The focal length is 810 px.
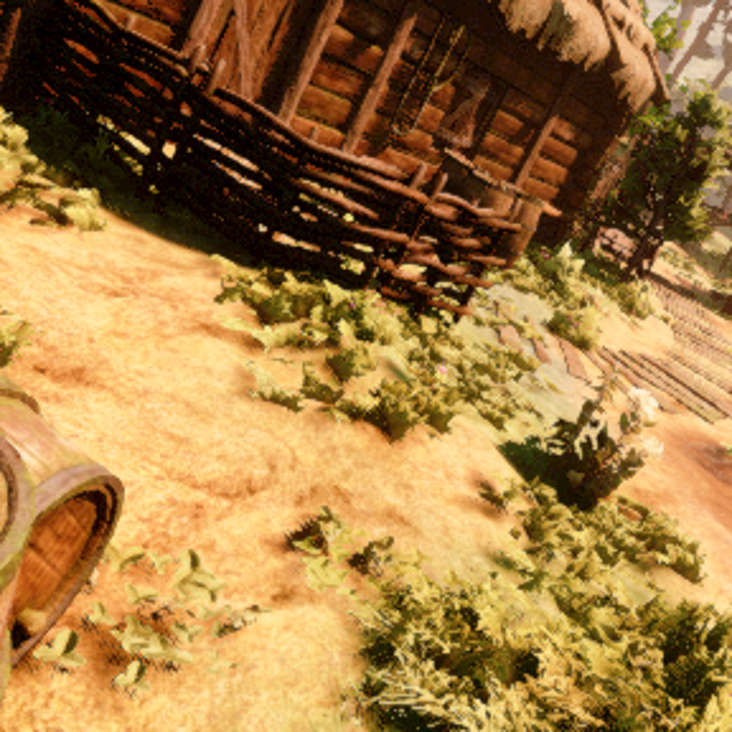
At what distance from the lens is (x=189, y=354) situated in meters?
4.61

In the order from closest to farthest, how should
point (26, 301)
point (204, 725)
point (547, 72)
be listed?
point (204, 725), point (26, 301), point (547, 72)

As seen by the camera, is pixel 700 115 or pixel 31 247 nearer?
pixel 31 247

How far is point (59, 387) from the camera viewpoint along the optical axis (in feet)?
12.8

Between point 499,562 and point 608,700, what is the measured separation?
879 mm

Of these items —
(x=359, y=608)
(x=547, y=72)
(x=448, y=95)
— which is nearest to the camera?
(x=359, y=608)

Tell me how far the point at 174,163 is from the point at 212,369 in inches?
81.8

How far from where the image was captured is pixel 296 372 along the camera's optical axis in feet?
16.0

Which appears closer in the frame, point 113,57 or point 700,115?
point 113,57

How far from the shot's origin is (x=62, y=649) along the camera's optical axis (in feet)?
8.10

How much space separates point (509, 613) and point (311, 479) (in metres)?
1.15

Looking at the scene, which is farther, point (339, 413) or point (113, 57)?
point (113, 57)

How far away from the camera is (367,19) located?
9.18m

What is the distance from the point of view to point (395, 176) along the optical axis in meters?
5.73

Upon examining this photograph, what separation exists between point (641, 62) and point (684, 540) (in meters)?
10.6

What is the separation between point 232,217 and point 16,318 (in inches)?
79.0

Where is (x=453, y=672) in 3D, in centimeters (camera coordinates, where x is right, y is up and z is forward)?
(33, -106, 292)

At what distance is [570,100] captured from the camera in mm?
12767

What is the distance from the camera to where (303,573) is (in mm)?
3288

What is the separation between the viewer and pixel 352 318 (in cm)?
532

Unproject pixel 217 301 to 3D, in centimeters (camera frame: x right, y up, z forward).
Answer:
(-86, 42, 511)

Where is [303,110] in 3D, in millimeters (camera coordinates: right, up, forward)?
(-668, 2984, 9390)

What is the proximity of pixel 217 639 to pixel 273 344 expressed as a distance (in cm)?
237
